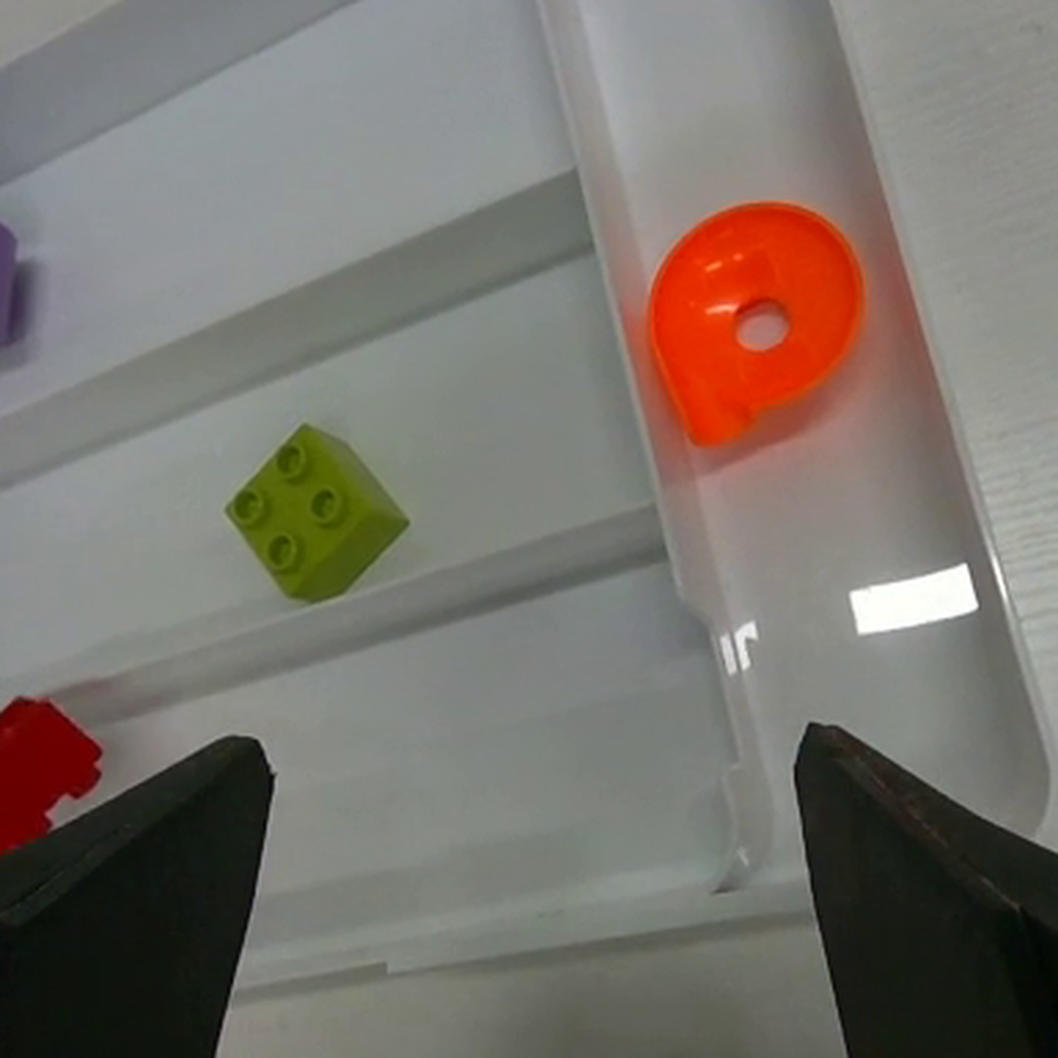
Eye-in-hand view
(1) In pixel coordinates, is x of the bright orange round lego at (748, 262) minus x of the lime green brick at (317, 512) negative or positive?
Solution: positive
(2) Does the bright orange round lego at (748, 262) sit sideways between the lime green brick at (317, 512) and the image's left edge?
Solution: no
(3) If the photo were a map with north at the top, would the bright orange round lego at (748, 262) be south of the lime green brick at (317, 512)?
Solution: no
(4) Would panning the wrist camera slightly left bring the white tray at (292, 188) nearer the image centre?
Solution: yes
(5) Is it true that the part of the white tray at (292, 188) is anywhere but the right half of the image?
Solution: yes
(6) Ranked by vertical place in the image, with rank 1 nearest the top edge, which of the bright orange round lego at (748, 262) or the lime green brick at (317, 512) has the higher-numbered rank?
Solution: the lime green brick
